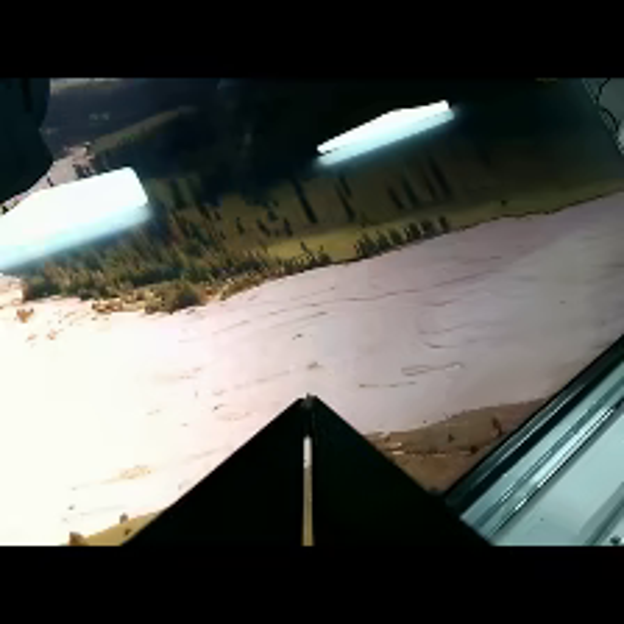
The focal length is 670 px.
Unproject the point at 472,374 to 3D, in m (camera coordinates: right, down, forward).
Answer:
(0.201, 0.058, 0.746)

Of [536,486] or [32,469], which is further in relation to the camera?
[536,486]

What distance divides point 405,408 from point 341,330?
104 millimetres

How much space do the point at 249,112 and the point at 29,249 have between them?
28.7cm

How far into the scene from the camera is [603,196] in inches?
38.59

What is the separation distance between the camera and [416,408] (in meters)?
0.693

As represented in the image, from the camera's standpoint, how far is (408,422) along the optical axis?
681 mm

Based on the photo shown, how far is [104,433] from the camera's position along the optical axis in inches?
21.02

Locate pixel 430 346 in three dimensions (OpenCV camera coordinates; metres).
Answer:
(0.151, 0.027, 0.730)

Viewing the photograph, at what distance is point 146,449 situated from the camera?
0.544m

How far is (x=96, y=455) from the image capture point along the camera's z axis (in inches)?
20.66

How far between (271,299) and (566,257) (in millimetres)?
463

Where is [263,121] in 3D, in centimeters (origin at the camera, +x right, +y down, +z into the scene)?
(-3.1, -21.7, 72.1)

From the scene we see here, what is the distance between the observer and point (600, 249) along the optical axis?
36.93 inches

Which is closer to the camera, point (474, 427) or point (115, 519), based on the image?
point (115, 519)

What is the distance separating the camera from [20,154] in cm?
53.3

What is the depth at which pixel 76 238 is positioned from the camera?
0.579 metres

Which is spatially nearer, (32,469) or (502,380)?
(32,469)

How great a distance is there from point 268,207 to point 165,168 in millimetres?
111

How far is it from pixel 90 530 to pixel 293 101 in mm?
498
